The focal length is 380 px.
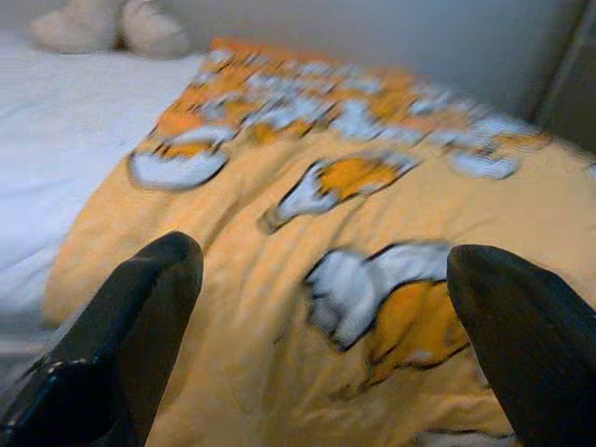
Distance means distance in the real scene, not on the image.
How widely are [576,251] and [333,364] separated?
0.34 metres

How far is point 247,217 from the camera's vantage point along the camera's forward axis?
1.441ft

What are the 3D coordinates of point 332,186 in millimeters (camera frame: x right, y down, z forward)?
(49, -46, 503)

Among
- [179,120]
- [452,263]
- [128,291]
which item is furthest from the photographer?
[179,120]

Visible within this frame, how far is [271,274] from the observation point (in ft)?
1.29

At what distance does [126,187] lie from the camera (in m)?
0.46

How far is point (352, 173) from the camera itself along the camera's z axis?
537 mm

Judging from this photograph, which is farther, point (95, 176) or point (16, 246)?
point (95, 176)

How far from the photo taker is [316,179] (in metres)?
0.51

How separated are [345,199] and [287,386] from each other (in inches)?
8.99

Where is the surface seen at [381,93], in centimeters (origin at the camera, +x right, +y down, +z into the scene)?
(23.0, -34.4, 102.4)

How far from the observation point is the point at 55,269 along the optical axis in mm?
379

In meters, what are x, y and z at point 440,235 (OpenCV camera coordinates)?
(0.173, 0.016, 0.453)

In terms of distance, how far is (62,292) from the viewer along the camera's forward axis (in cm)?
37.1

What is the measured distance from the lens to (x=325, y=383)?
42.0 cm

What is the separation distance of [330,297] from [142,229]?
0.701 feet

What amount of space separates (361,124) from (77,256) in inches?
22.70

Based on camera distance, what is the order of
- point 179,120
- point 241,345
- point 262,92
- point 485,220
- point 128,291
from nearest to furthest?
point 128,291 < point 241,345 < point 485,220 < point 179,120 < point 262,92

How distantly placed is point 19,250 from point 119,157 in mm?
214

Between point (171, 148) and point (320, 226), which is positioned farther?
point (171, 148)

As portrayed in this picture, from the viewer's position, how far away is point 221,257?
1.306 feet

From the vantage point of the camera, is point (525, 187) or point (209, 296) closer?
point (209, 296)

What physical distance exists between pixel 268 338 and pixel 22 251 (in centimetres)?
26.6
